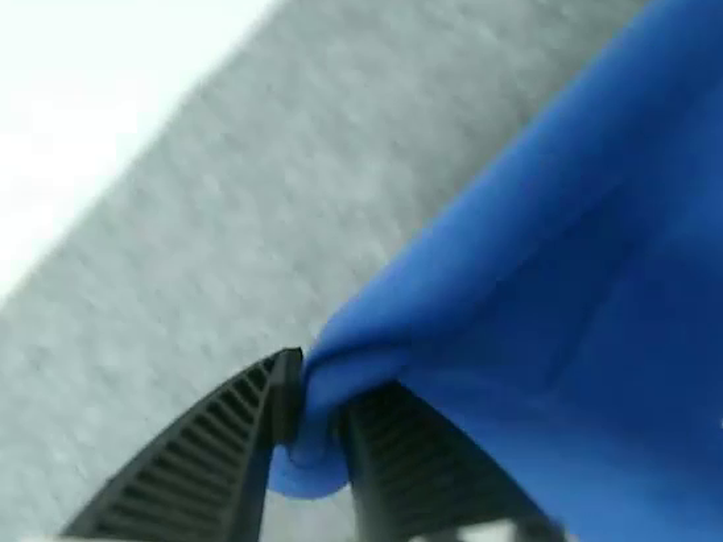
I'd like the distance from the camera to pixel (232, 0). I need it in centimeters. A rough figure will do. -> ~24 cm.
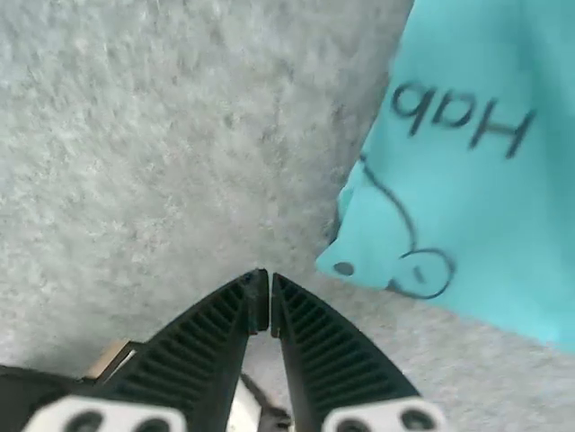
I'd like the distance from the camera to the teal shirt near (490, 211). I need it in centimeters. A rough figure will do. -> ~16 cm.
